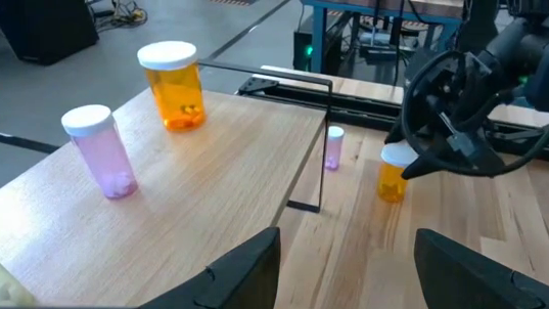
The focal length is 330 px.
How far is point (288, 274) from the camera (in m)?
0.362
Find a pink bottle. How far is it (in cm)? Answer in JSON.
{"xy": [89, 121], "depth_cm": 19.7}
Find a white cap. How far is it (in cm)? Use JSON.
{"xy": [169, 55], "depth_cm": 26.0}
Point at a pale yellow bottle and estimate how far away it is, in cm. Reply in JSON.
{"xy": [13, 296], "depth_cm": 16.7}
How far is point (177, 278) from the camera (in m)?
0.189
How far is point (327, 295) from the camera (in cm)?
34.7
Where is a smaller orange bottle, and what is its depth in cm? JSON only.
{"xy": [398, 153], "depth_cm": 42.3}
